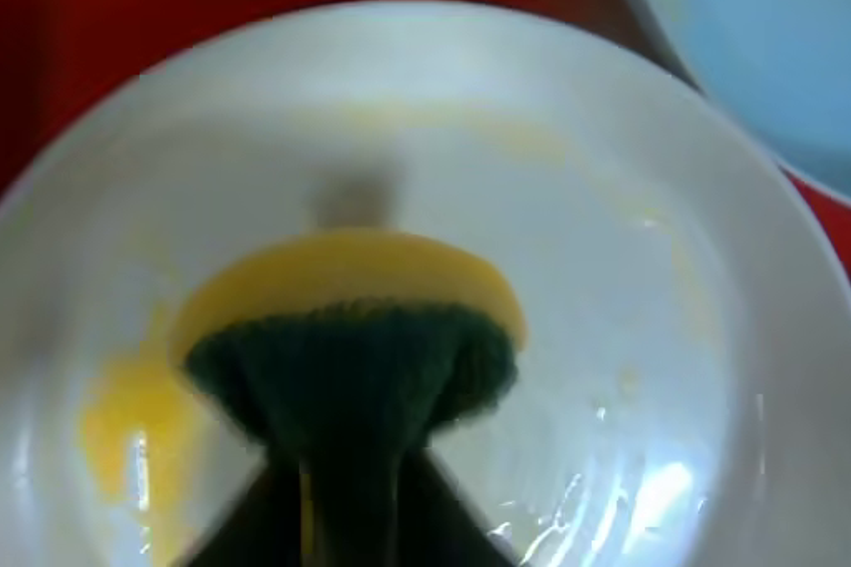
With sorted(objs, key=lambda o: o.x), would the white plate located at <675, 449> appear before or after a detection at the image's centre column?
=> After.
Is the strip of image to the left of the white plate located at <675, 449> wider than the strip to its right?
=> Yes.
